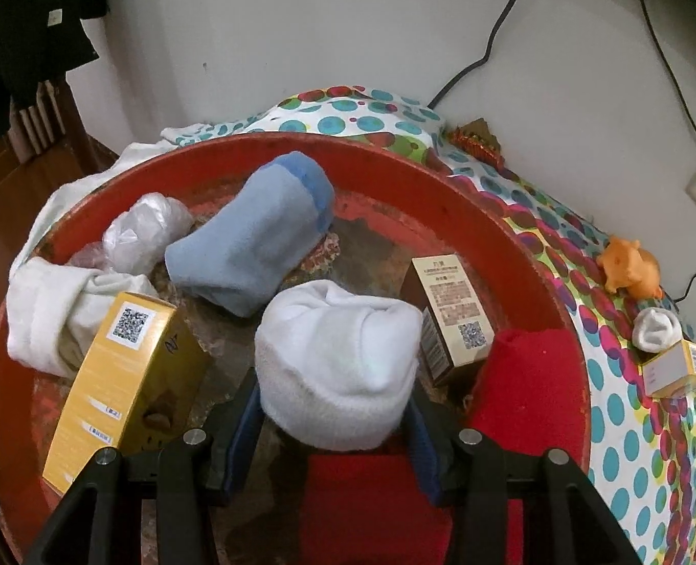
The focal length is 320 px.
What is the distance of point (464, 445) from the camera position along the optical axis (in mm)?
72

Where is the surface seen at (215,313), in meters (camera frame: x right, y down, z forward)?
(-0.072, 0.017, 0.160)

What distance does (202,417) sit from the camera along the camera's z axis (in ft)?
0.417

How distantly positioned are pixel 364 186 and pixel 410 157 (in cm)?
6.2

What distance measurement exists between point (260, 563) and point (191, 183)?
0.238 meters

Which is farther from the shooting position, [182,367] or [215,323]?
[215,323]

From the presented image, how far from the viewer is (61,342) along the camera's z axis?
0.320 feet

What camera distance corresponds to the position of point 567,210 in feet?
0.910

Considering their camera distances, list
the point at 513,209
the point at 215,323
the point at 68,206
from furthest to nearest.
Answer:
the point at 68,206
the point at 513,209
the point at 215,323

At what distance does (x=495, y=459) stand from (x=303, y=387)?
0.056m

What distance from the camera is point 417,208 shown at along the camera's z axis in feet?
0.706

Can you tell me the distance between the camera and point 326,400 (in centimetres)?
7.9

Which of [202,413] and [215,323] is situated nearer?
[202,413]

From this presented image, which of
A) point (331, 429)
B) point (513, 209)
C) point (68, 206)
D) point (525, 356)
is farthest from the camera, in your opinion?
point (68, 206)

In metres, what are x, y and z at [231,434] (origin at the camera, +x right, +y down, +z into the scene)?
(-0.032, 0.042, 0.076)

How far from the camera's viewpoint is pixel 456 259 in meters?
0.166

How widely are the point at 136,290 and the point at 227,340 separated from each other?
5.4cm

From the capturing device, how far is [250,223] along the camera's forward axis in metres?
0.140

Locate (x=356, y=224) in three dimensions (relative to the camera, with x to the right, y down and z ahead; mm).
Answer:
(6, -40, 213)

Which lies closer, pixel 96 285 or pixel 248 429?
pixel 248 429

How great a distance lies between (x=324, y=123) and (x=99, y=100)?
1.316 meters

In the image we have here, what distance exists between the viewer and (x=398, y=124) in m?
0.268

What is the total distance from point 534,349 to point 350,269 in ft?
0.375
